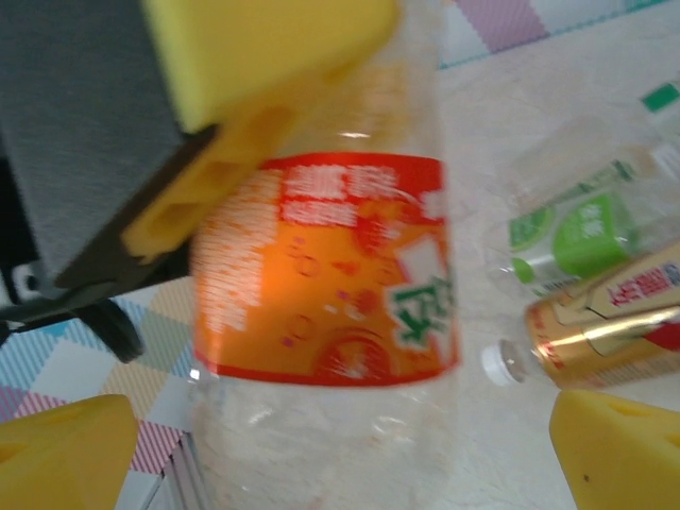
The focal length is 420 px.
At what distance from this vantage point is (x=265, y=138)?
6.6 centimetres

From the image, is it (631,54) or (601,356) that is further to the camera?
(631,54)

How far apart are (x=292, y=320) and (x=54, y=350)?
0.677 meters

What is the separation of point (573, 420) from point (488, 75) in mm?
553

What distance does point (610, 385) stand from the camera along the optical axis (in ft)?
0.851

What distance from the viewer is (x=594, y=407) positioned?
7.9cm

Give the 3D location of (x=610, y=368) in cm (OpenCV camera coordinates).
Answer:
(16.3, 6.6, 24.5)

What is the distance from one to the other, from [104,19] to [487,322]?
374 mm

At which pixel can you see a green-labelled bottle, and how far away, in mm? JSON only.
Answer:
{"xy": [579, 239], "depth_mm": 285}

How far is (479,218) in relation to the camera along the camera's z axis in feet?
1.445

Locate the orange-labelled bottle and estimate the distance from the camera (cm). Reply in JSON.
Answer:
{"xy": [324, 266], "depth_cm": 7.1}

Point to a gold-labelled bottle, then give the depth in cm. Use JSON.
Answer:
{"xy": [611, 319], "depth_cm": 23.9}

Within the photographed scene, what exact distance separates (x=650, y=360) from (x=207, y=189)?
26.9 cm

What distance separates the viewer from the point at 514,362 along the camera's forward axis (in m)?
0.296

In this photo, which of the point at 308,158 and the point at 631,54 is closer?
the point at 308,158

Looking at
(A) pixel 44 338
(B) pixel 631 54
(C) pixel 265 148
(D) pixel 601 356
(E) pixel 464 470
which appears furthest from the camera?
(A) pixel 44 338

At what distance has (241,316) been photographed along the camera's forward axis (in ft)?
0.247

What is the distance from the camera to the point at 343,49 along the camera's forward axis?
5.9cm

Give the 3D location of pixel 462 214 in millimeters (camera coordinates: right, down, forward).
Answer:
(142, -47, 463)

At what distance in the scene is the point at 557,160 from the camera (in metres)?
0.397
